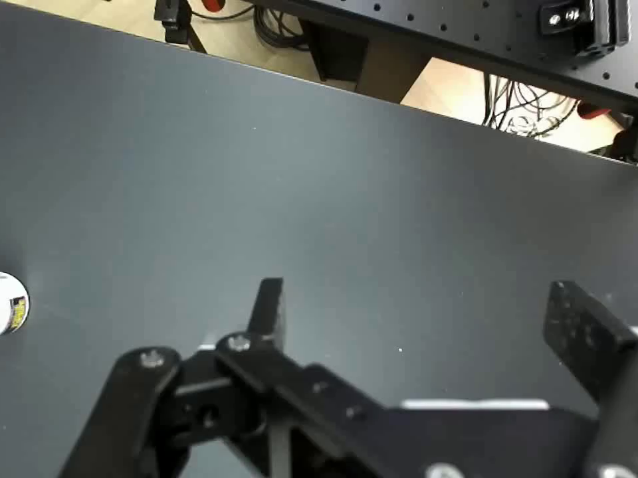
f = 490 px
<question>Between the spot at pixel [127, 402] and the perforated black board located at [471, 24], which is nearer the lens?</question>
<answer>It looks like the spot at pixel [127, 402] is nearer.</answer>
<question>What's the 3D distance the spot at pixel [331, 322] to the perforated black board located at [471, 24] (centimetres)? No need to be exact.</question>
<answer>That's roughly 30cm.</answer>
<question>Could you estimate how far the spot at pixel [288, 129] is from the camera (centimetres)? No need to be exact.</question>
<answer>It's about 43cm away.</answer>
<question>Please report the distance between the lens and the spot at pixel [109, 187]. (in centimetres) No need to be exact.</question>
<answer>Estimated at 43cm.</answer>
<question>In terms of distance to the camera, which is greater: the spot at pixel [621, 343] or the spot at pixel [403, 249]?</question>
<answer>That's the spot at pixel [403, 249].</answer>
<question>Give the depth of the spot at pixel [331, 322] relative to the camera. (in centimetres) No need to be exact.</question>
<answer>Estimated at 43cm.</answer>
